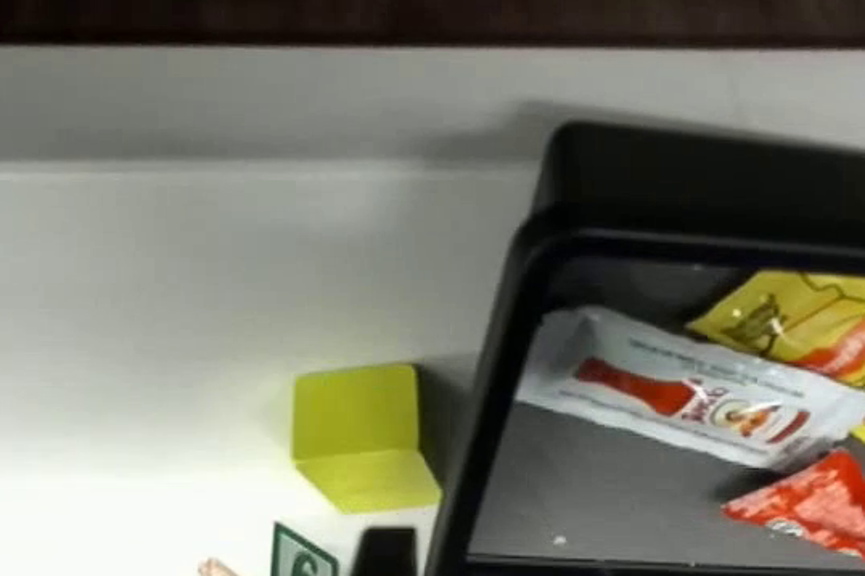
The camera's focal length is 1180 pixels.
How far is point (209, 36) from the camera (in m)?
0.283
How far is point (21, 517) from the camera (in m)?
0.324
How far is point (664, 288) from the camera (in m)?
0.240
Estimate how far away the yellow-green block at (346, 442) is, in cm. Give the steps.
Physical size ≈ 3.2 cm
Edge pixels: (290, 449), (421, 433)
Size in the image = √((421 − 290)² + (449 − 433)²) = 132 px
Distance from the camera = focal length × physical size / size in the image = 1180 × 3.2 / 132 = 28.6 cm
